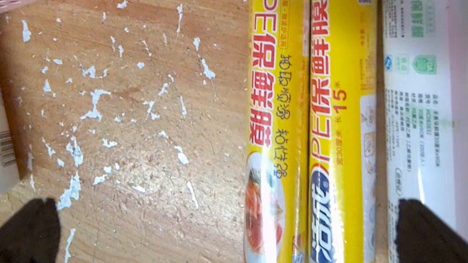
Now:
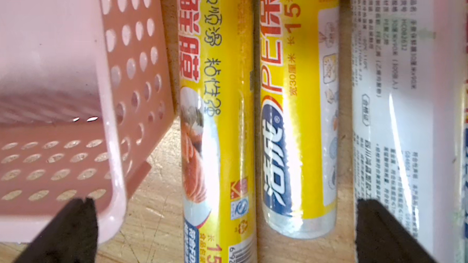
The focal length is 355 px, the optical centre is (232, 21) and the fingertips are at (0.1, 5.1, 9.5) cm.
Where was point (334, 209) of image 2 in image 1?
out of view
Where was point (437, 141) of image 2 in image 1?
[459, 213]
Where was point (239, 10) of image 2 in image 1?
[301, 91]
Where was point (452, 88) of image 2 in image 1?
out of view
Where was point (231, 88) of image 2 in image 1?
[292, 155]
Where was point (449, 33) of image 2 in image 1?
[466, 123]
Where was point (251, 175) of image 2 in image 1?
[304, 232]
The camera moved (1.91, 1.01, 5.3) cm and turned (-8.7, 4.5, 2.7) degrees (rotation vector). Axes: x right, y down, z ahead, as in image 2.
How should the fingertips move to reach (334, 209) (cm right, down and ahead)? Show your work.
In image 1: out of view, so can't triangulate
Depth ~ 17.9 cm
Right of the camera ~ 5.2 cm
Down from the camera ~ 8.8 cm
Offset = (right, down, depth) - fingertips = (5.2, 8.8, 17.9) - (0.1, 5.1, 9.5) = (5.1, 3.7, 8.4) cm
Between the fingers? no
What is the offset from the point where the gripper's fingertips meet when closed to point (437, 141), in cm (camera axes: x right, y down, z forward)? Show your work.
In image 1: (459, 213)
Lens distortion: small
Corrected for the turn = (459, 213) rotated by (8.7, -4.5, -2.7) degrees = (416, 133)
Shift in x = 416 - 437 = -21 px
Pixels from centre = 416 - 232 = 184 px
Depth = (focal length * move right - pixels from centre * move ahead) / shift = (355 * 1.91 - 184 * 5.3) / (-21) = (678.05 - 975.2) / (-21) = -297.15 / (-21) = 14.1 cm
Right of the camera ~ 8.2 cm
Down from the camera ~ 4.4 cm
Offset = (right, down, depth) - fingertips = (8.2, 4.4, 14.1) - (0.1, 5.1, 9.5) = (8.1, -0.7, 4.6) cm
Between the fingers? no
